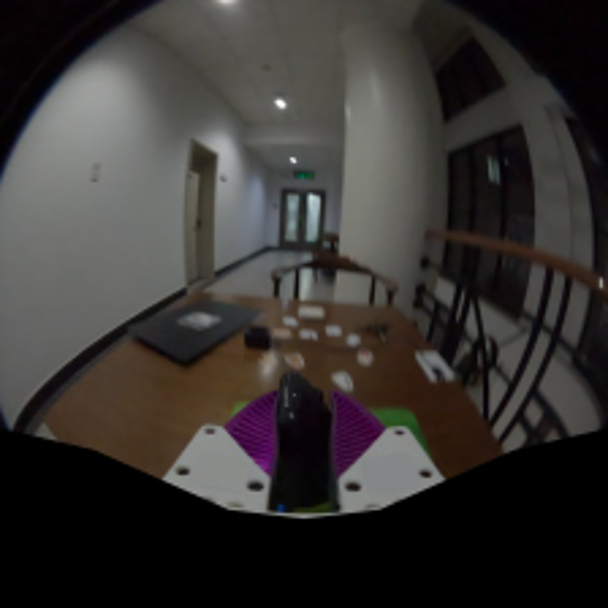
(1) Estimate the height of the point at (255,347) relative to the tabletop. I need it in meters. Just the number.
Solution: 0.00
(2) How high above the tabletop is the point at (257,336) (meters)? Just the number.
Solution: 0.03
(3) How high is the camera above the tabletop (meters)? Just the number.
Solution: 0.24
